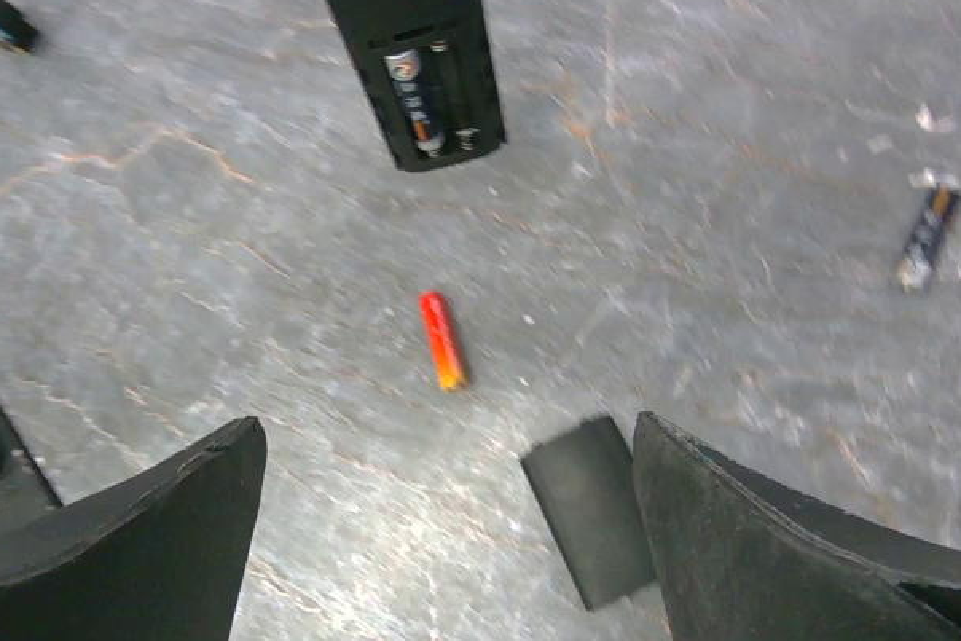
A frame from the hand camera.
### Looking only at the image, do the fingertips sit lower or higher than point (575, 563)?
higher

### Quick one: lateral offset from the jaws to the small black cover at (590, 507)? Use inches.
2 inches to the right

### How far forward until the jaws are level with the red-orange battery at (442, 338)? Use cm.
11 centimetres

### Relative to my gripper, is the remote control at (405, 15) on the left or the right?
left

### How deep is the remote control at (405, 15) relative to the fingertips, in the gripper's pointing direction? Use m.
0.10 metres

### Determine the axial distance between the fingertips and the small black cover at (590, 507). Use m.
0.03 metres

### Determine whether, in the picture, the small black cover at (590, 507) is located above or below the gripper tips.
below

